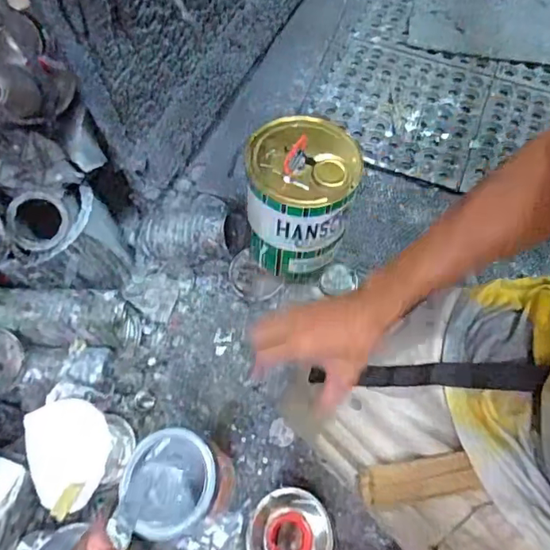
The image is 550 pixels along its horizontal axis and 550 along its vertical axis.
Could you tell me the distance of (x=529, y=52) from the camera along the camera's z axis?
3.118ft

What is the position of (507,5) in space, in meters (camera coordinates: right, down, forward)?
(0.501, -0.582, 0.991)

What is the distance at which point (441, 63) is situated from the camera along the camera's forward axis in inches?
37.96

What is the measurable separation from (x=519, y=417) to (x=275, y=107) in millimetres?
672

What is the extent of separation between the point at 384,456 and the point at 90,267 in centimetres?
47.6

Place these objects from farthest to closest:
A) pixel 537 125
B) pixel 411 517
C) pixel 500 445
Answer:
1. pixel 537 125
2. pixel 411 517
3. pixel 500 445

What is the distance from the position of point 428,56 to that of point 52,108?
0.729m

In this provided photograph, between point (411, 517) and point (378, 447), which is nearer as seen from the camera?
point (411, 517)

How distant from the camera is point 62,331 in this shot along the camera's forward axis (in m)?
0.722

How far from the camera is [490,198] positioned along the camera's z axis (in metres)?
0.425

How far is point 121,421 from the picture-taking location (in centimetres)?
77.4

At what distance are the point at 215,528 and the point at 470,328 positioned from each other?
0.421 metres

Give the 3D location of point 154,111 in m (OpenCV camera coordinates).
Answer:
(-0.180, -0.250, 0.745)

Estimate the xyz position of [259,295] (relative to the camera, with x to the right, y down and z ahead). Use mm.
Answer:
(-21, 24, 823)

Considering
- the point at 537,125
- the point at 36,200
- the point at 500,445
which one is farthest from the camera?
the point at 537,125

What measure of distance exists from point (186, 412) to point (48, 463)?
17.9cm

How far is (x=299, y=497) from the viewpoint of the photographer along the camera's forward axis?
661mm

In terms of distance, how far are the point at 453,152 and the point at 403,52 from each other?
257mm

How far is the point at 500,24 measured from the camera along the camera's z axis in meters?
0.975

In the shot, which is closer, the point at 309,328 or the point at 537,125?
the point at 309,328

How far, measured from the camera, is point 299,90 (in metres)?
0.954

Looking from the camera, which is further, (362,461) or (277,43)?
(277,43)

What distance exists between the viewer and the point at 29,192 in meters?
0.641
